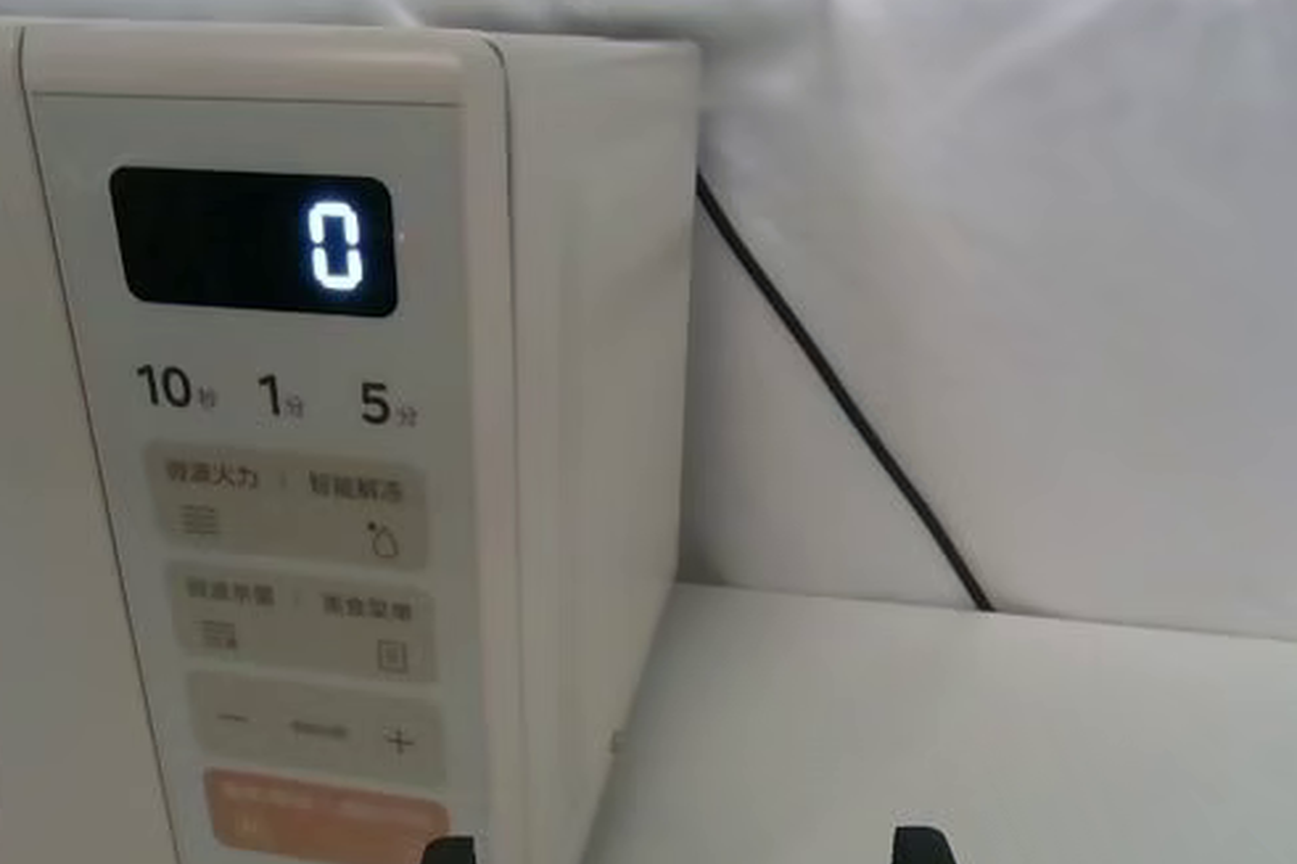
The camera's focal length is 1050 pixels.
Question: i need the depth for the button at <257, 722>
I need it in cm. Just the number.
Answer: 21.8

